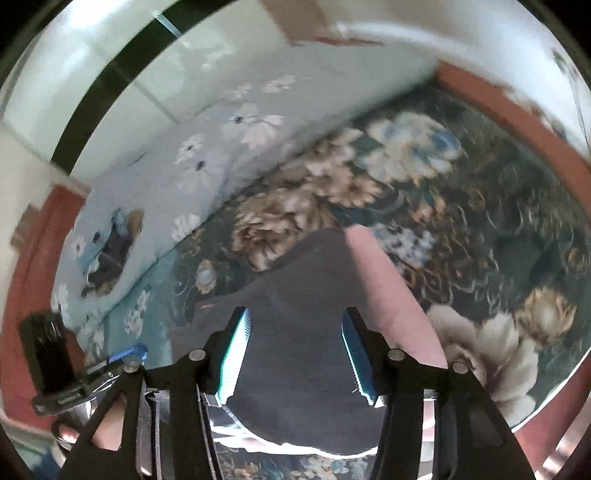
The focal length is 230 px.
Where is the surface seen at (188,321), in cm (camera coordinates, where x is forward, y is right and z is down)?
(43.5, -22.4, 14.7)

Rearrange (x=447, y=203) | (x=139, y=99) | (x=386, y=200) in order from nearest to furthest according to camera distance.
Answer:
1. (x=447, y=203)
2. (x=386, y=200)
3. (x=139, y=99)

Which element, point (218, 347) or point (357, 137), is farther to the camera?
point (357, 137)

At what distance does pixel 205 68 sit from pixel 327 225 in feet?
4.250

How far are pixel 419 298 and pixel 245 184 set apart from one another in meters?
0.419

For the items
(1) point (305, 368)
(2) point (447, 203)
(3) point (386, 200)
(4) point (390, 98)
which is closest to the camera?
(1) point (305, 368)

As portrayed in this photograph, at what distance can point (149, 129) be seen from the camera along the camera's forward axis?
1.133m

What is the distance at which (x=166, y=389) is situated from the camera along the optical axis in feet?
0.204

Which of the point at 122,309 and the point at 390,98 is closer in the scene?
the point at 390,98

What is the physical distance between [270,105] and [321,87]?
149mm

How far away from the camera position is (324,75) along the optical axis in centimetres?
44.1

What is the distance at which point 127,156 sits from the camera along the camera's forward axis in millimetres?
1206

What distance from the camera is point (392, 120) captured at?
370 millimetres

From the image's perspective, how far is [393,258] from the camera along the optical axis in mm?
278

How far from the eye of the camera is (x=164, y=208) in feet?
2.058

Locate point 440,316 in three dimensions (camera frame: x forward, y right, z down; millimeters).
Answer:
(219, 172, 75)

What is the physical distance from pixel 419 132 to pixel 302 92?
0.979 ft

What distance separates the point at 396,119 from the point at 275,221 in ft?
1.060

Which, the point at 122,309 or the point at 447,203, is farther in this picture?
the point at 122,309

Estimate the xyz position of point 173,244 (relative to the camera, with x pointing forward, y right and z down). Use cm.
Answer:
(58.4, -34.3, -2.3)

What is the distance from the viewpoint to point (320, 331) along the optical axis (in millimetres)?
174

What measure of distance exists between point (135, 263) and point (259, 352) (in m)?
0.663

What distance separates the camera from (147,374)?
0.220ft
